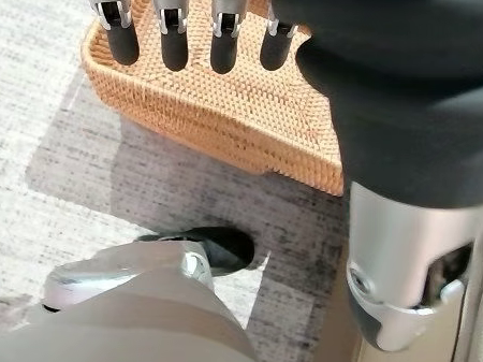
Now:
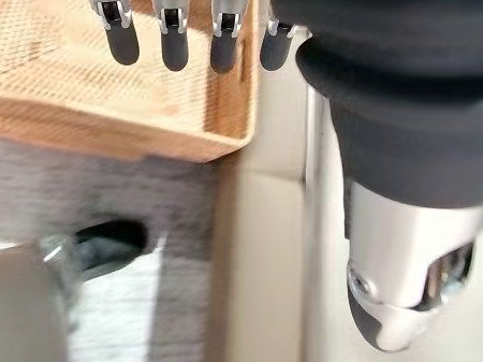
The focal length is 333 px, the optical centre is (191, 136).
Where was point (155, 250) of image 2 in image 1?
[258, 268]
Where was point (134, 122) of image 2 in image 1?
[290, 146]
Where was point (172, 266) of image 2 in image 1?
[271, 289]
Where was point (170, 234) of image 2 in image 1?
[275, 256]
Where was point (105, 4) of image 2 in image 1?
on the gripper
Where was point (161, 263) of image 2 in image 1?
[261, 283]
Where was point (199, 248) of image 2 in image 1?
[302, 279]
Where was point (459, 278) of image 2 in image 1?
on the gripper
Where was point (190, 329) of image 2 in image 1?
[280, 359]
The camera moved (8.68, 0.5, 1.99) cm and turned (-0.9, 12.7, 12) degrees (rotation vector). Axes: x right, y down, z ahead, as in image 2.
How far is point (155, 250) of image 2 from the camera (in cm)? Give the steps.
Same point in image 1: (258, 268)
Lens distortion: small
Without the rotation = (258, 268) rotated by (0.9, -12.7, -12) degrees = (208, 250)
Parallax in x = 208 - 155 = 53 px
Pixels from centre = 208 - 191 = 17 px
Depth = (focal length × move right - pixels from centre × move ahead) / parallax = (333 × 8.68 - 17 × 1.99) / 53 = (2890.44 - 33.83) / 53 = 2856.61 / 53 = 53.9 cm
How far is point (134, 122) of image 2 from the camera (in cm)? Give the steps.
Same point in image 1: (290, 146)
Lens distortion: small
Without the rotation = (290, 146) rotated by (0.9, -12.7, -12) degrees = (213, 128)
Parallax in x = 213 - 134 = 79 px
Pixels from centre = 213 - 191 = 22 px
Depth = (focal length × move right - pixels from centre × move ahead) / parallax = (333 × 8.68 - 22 × 1.99) / 79 = (2890.44 - 43.78) / 79 = 2846.66 / 79 = 36.0 cm
